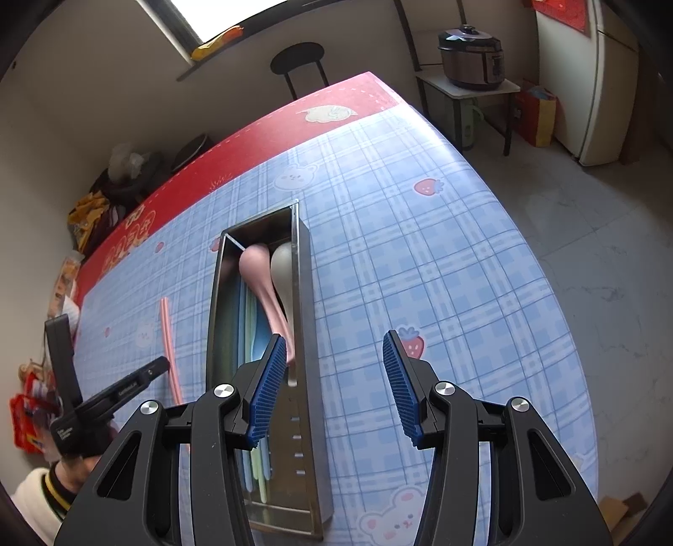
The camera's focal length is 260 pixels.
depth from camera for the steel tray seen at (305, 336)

18 cm

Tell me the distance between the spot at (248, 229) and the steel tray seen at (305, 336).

14 cm

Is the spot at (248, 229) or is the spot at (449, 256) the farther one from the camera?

The spot at (248, 229)

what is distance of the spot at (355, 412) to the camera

18 cm

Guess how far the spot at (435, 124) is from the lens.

117 cm

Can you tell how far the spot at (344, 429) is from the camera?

17 cm

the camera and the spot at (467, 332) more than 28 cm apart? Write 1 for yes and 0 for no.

0

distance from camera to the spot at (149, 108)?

83 cm

